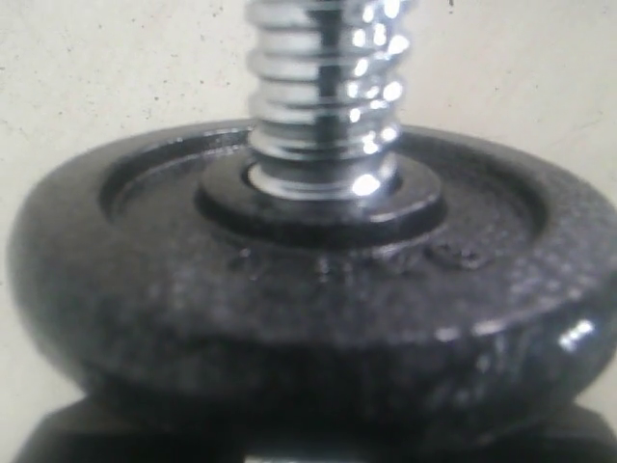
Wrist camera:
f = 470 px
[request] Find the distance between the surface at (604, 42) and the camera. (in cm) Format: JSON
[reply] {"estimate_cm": 20.1}
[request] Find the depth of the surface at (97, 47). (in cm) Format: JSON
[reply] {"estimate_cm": 20.0}
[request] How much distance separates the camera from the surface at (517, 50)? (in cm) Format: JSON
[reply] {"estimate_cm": 20.1}
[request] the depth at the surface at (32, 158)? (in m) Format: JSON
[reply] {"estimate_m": 0.200}
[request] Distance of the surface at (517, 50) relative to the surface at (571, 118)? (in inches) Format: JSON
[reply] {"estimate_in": 1.4}
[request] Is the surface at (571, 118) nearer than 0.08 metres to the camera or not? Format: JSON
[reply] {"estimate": false}
